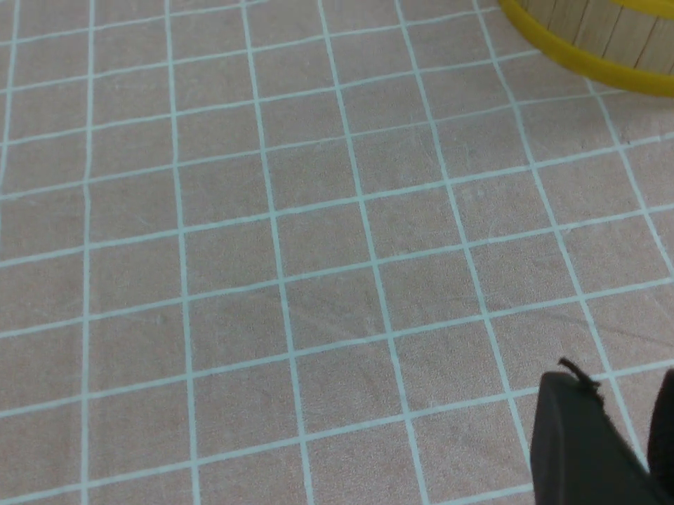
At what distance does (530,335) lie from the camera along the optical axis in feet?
0.981

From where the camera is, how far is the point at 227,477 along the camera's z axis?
282mm

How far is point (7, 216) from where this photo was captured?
0.356m

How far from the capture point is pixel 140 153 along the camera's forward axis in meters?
0.368

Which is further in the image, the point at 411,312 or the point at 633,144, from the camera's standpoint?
the point at 633,144

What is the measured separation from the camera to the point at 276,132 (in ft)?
1.205

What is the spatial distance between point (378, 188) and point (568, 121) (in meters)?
0.116

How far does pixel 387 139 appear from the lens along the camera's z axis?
1.178ft

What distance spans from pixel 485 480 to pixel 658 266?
138 mm

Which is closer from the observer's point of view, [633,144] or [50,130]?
[633,144]

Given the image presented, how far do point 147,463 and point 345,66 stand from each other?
24.6 cm

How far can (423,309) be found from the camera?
31.0cm

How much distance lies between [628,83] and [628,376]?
17.3cm

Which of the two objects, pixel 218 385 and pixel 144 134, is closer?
pixel 218 385

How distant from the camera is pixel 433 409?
0.287 meters

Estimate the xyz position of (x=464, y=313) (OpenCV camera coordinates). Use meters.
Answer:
(0.062, 0.030, 0.307)

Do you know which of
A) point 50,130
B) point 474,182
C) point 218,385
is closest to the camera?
point 218,385

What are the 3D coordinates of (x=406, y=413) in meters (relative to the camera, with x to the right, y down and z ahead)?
(0.032, 0.074, 0.287)

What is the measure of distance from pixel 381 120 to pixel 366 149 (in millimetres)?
21

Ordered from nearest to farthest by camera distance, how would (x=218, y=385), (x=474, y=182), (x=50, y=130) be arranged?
(x=218, y=385)
(x=474, y=182)
(x=50, y=130)

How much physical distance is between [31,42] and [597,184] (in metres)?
0.357

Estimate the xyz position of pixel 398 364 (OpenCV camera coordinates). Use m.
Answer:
(0.029, 0.053, 0.298)

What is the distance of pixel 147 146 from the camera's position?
1.214 ft
